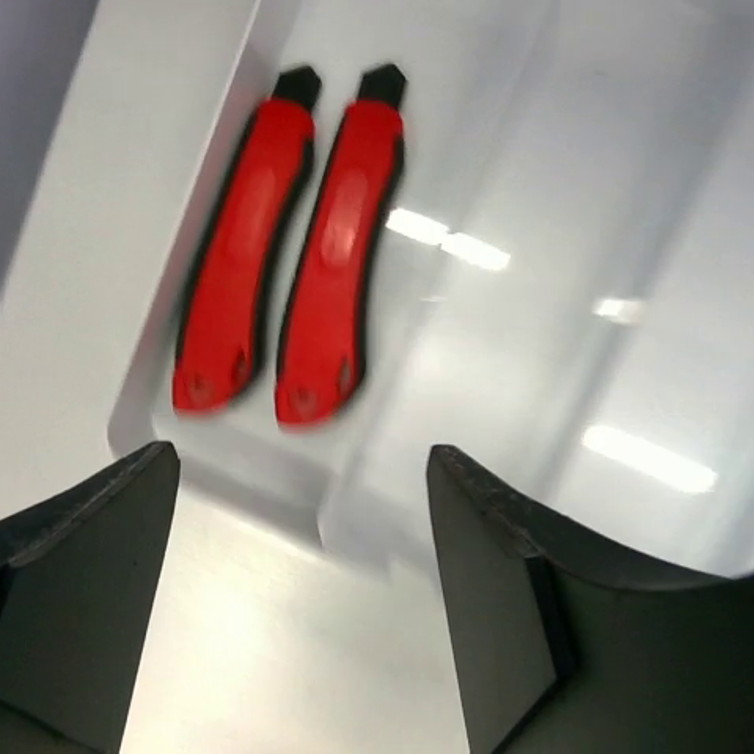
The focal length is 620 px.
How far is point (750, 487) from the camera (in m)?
0.253
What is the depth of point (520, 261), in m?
0.259
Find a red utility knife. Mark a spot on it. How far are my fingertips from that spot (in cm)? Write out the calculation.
Where the fingertips would meet: pixel (299, 457), depth ≈ 14.9 cm
Red utility knife: pixel (322, 336), depth ≈ 25.9 cm
Ahead = object depth - fingertip depth = 25.9 - 14.9 = 11.0 cm
Right of the fingertips ≈ 0.6 cm
Down from the fingertips ≈ -3.8 cm
Straight-line distance = sqrt(ahead^2 + right^2 + down^2) = sqrt(11.0^2 + 0.6^2 + (-3.8)^2) = 11.7 cm
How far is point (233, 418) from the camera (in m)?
0.288
